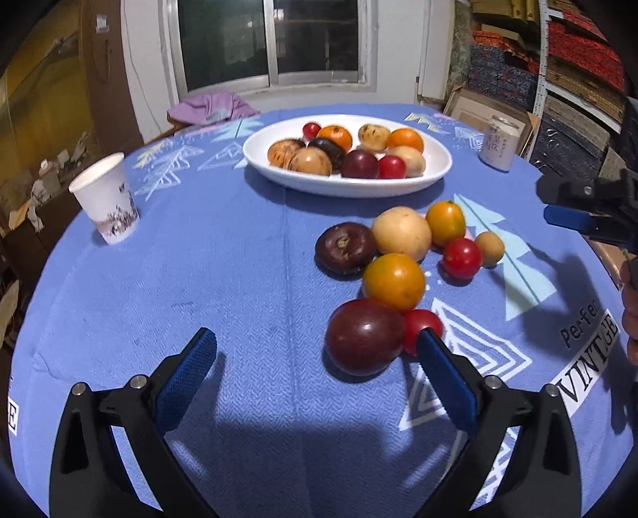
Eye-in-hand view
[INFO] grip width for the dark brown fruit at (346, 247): 41 mm
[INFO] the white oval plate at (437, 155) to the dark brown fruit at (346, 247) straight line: 213 mm
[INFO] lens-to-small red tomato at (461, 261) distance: 148 mm
